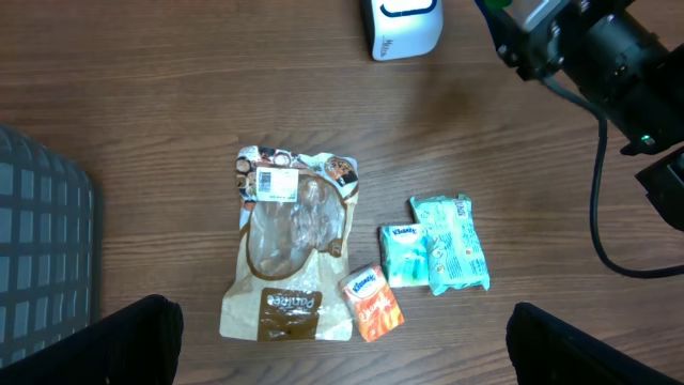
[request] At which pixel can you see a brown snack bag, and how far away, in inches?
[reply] x=289, y=257, 16.0 in
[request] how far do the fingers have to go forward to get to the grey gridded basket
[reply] 7.0 in.
